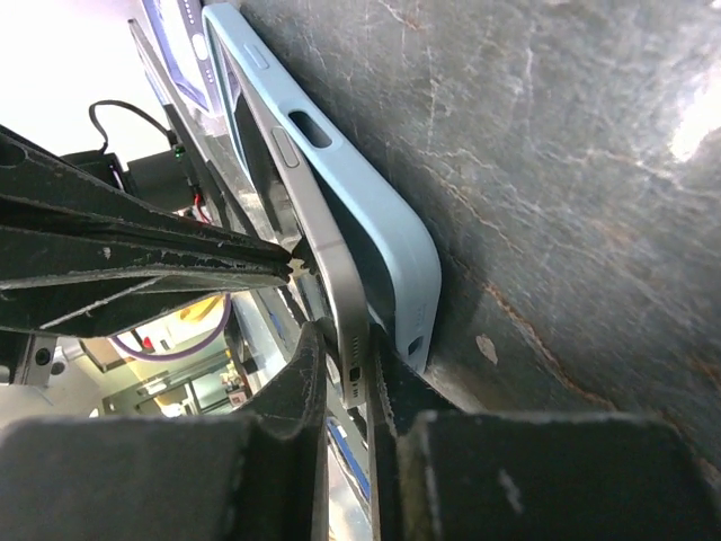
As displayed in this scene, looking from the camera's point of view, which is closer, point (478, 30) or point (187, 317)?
point (478, 30)

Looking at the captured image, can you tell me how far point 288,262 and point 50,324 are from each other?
0.259 feet

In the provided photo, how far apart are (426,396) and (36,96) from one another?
76.6cm

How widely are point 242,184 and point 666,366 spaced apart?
280 mm

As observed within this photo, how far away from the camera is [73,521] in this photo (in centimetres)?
3.0

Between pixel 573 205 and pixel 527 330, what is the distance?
30 mm

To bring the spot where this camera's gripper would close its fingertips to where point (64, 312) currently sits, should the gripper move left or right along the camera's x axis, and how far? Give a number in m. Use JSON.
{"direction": "left", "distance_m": 0.093}

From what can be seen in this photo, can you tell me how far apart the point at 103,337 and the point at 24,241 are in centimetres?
6.2

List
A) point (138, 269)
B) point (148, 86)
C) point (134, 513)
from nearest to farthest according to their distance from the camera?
1. point (134, 513)
2. point (138, 269)
3. point (148, 86)

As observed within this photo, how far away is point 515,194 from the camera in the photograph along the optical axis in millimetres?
75

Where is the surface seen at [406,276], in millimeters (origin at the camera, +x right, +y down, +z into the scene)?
(10, 1, 95)

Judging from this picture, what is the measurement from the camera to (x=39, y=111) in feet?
2.085

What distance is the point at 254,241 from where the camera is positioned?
5.51 inches

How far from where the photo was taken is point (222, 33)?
0.147m

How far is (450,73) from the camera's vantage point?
0.257ft

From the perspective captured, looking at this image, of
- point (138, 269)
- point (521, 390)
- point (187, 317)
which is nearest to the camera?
point (521, 390)

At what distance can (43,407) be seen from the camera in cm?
74.5

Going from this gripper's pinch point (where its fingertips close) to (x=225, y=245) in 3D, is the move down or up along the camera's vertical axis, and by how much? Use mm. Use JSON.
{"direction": "up", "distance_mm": 29}

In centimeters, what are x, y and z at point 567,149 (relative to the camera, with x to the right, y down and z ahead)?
(3.0, -1.8, 6.3)

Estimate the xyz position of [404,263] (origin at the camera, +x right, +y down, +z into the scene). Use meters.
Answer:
(0.010, -0.002, 0.094)

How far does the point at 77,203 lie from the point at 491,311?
0.109 meters

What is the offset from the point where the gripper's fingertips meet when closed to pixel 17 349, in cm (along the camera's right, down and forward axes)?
(-11.5, 0.6, 0.1)

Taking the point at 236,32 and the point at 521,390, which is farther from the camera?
the point at 236,32

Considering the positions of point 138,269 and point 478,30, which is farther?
point 138,269

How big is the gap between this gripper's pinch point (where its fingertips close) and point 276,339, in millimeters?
285

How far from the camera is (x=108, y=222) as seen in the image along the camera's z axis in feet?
0.394

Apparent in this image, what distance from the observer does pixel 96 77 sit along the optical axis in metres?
0.645
